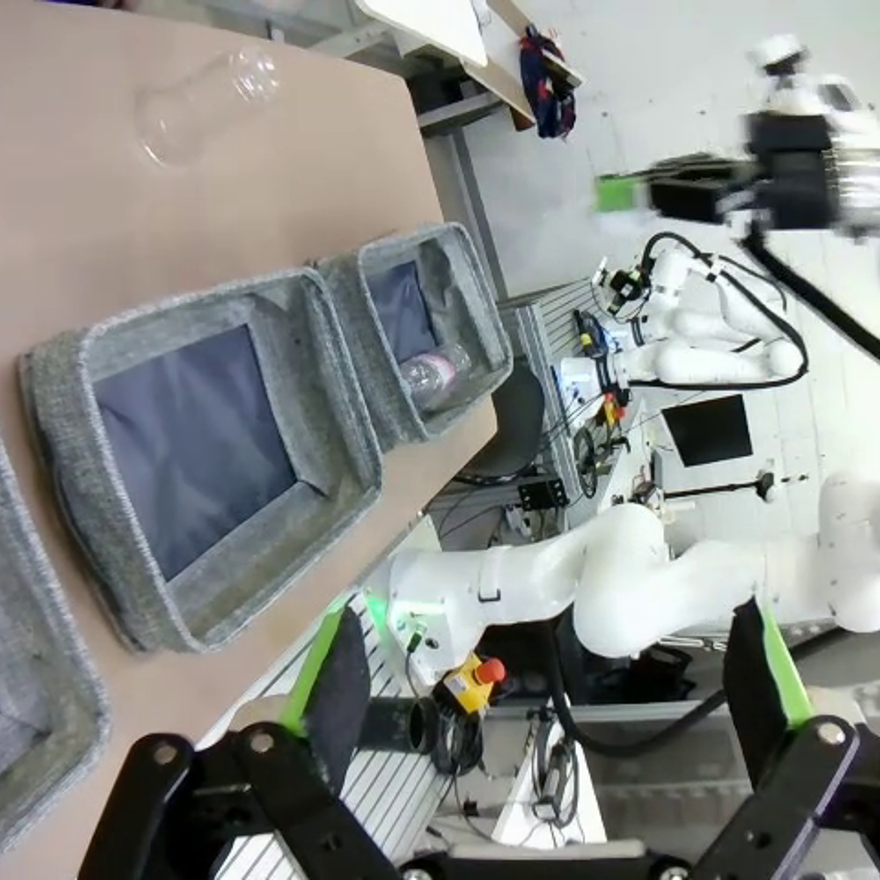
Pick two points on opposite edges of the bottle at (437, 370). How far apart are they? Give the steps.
Actual size ≈ 5.6 cm
Edges: (430, 352), (447, 394)
Size in the image = √((447 - 430)² + (394 - 352)²) = 45 px
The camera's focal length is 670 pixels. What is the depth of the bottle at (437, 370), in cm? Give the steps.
Depth = focal length × actual size / size in the image = 670 × 5.6 / 45 = 83.4 cm
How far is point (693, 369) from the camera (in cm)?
188.0
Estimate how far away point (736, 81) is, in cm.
288.4
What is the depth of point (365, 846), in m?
0.077
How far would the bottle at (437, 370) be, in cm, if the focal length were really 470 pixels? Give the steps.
Depth = focal length × actual size / size in the image = 470 × 5.6 / 45 = 58.5 cm
